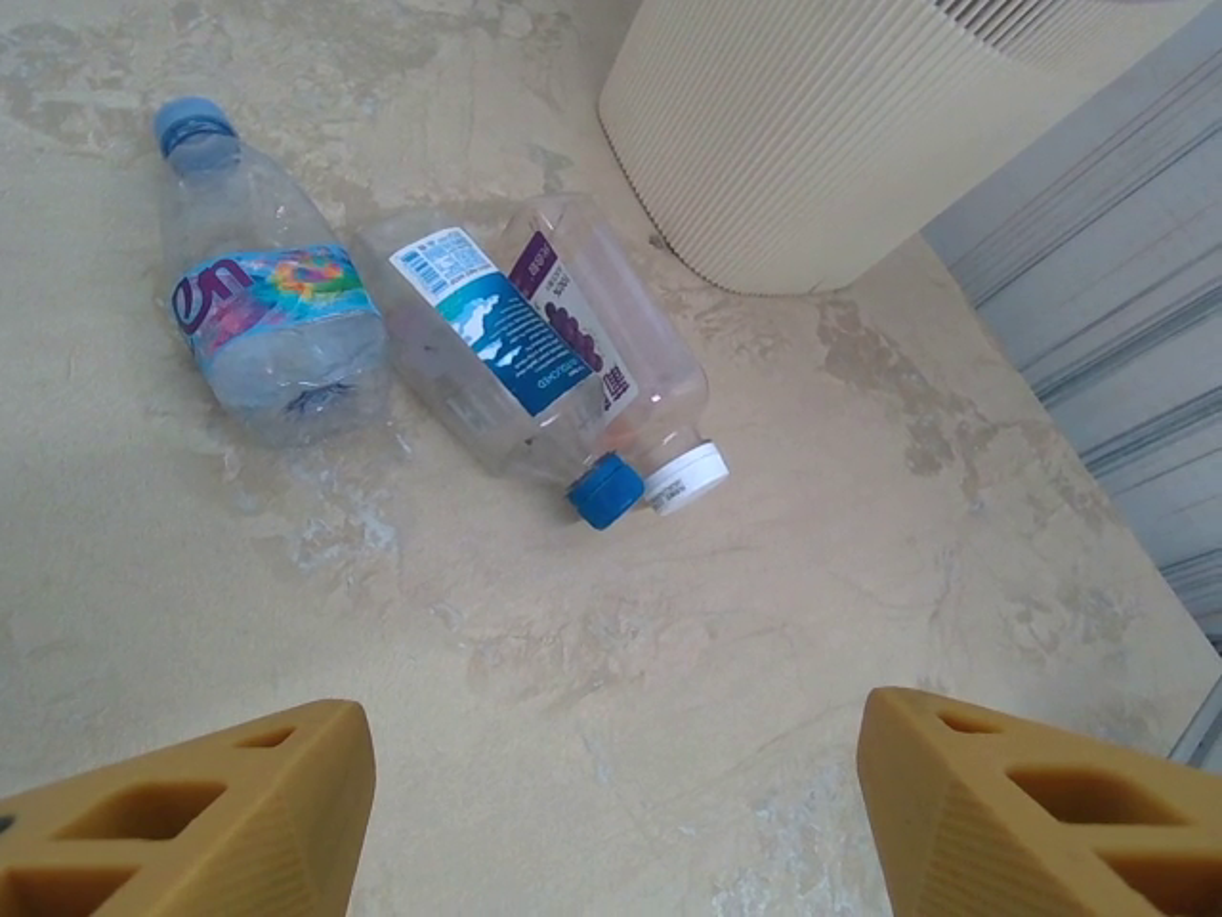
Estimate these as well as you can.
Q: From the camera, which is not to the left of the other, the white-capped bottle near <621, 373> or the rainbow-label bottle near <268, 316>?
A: the white-capped bottle
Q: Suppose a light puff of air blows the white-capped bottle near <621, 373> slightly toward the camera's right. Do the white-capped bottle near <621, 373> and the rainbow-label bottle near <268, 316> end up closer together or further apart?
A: further apart
